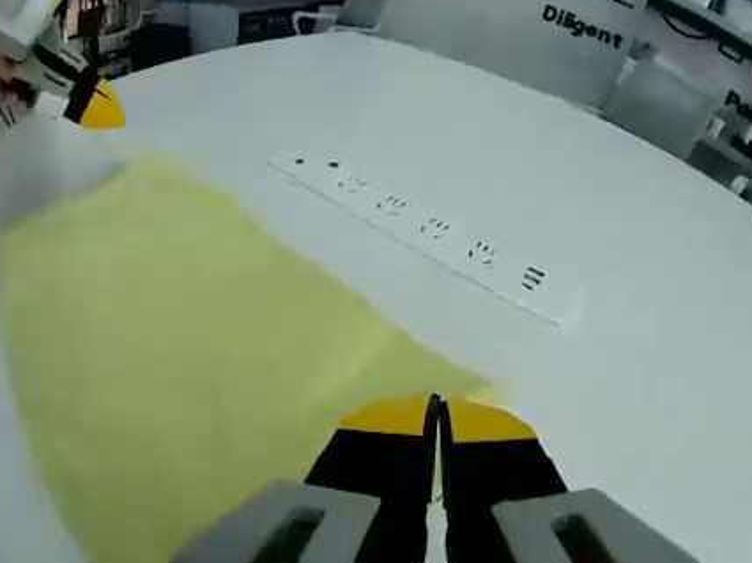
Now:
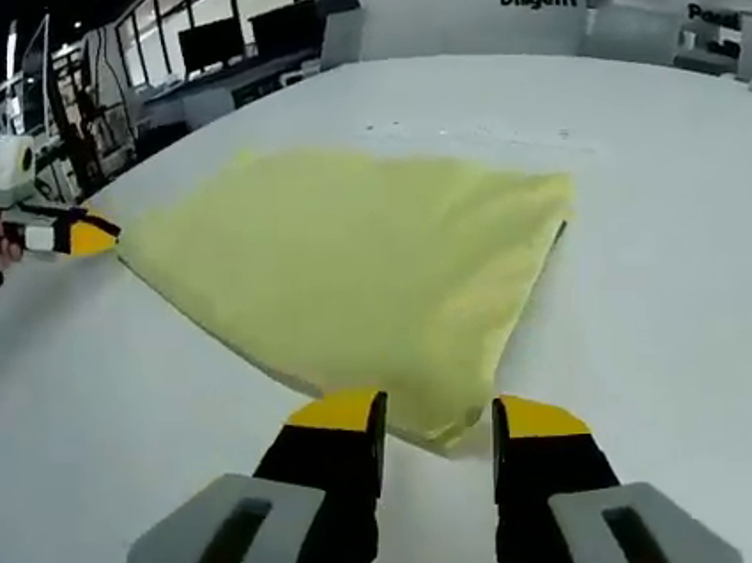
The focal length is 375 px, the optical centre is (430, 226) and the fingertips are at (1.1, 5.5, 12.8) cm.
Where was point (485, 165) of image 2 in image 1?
[404, 325]
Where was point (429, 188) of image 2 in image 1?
[331, 333]
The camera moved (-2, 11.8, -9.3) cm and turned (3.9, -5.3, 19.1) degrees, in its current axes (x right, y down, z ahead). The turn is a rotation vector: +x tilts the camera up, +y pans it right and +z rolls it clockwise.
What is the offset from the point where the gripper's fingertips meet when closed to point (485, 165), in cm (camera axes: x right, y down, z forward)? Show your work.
Same point in image 1: (404, 325)
Lens distortion: small
Corrected for the turn = (404, 325) rotated by (-3.9, 5.3, -19.1) degrees = (477, 350)
Disparity in y = 350 - 165 = 185 px
Pixels from centre = 350 - 226 = 124 px
Depth = (focal length · move down - pixels from centre · move ahead) / disparity = (375 · 11.8 - 124 · (-9.3)) / 185 = (4425 - (-1153.2)) / 185 = 5578.2 / 185 = 30.2 cm
Right of the camera = (x - centre x) · depth / focal length = (485 - 430) · 30.2 / 375 = 4.4 cm
Down from the camera = (y - centre y) · depth / focal length = (165 - 226) · 30.2 / 375 = -4.9 cm
From the fingertips = (right, down, depth) - fingertips = (4.4, -4.9, 30.2) - (1.1, 5.5, 12.8) = (3.3, -10.4, 17.4) cm
Would closing now pinch that exact spot? no
